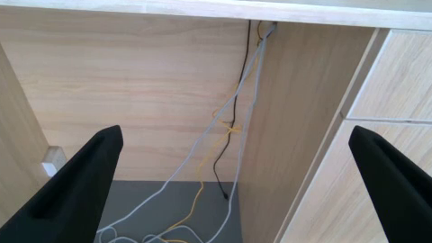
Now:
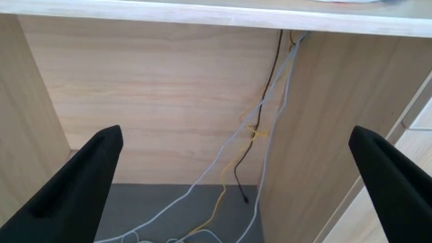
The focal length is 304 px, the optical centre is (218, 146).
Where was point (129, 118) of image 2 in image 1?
[105, 114]
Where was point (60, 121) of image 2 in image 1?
[36, 117]
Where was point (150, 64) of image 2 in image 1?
[122, 59]
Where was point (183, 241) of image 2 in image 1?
[160, 237]
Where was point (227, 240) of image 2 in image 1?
[204, 236]
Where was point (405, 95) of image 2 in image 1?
[344, 86]
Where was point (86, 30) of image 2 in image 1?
[55, 24]
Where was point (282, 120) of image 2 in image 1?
[255, 115]
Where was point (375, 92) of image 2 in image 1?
[322, 83]
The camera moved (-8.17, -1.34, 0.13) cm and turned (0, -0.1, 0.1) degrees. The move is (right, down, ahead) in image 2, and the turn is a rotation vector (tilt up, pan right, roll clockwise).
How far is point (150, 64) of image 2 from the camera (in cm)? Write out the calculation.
Same point in image 1: (122, 59)
Lens distortion: small
Corrected for the turn = (122, 59) rotated by (0, 0.1, -0.1) degrees = (122, 59)
Parallax in x = 122 - 150 = -28 px
Pixels from centre = 122 - 218 = -96 px
Depth = (focal length * move right - pixels from centre * move ahead) / parallax = (304 * (-8.17) - (-96) * 0.13) / (-28) = (-2483.68 - (-12.48)) / (-28) = -2471.2 / (-28) = 88.3 cm
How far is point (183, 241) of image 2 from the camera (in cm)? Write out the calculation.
Same point in image 1: (160, 237)
Lens distortion: small
Corrected for the turn = (160, 237) rotated by (0, 0.1, -0.1) degrees = (161, 237)
Parallax in x = 161 - 183 = -22 px
Pixels from centre = 161 - 218 = -57 px
Depth = (focal length * move right - pixels from centre * move ahead) / parallax = (304 * (-8.17) - (-57) * 0.13) / (-22) = (-2483.68 - (-7.41)) / (-22) = -2476.27 / (-22) = 112.6 cm
